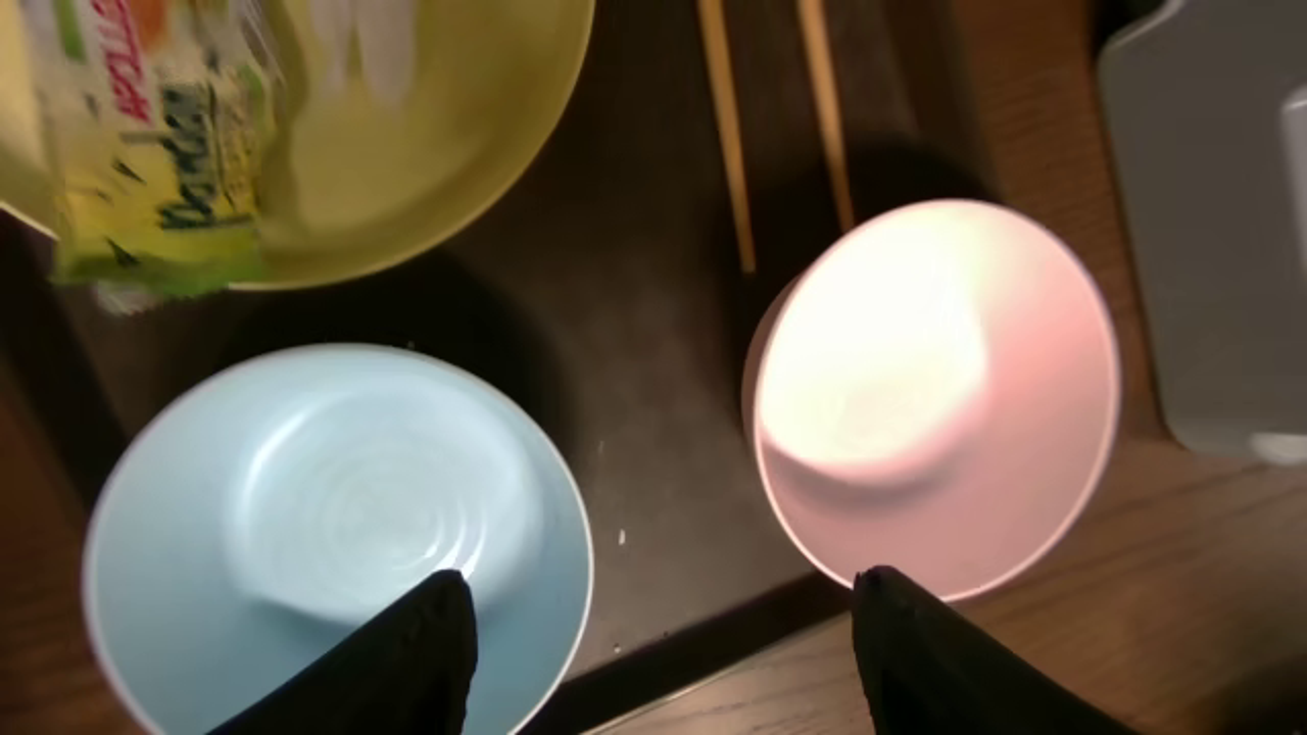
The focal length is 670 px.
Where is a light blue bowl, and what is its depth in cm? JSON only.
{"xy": [342, 472], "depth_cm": 20.7}
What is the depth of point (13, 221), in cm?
18.5
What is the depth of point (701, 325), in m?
0.23
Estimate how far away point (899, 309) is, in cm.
23.3
